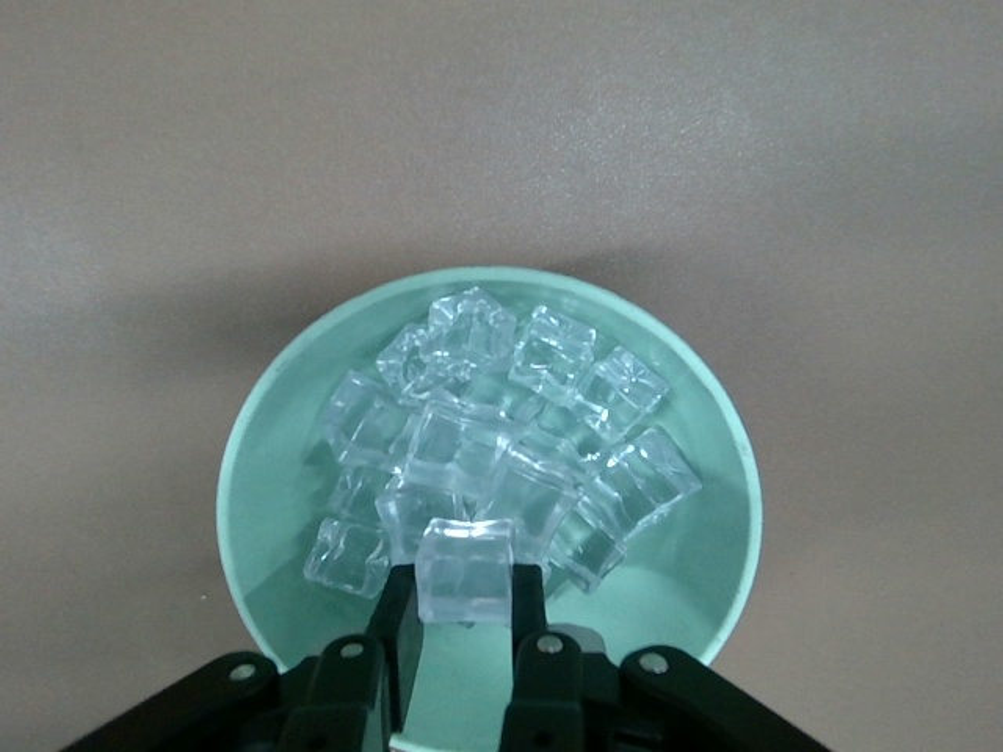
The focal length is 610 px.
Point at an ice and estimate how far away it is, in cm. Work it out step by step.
Location: (464, 556)
Opposite edges: (462, 620), (465, 521)
Size in the image = √((465 - 462)² + (620 - 521)²) = 99 px
Real size ≈ 2.6 cm
Depth = focal length × real size / size in the image = 610 × 2.6 / 99 = 16.0 cm
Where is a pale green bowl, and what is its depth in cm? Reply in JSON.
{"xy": [677, 594], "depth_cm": 17.0}
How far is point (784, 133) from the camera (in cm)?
17.7
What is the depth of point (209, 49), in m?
0.17
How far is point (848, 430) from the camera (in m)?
0.20
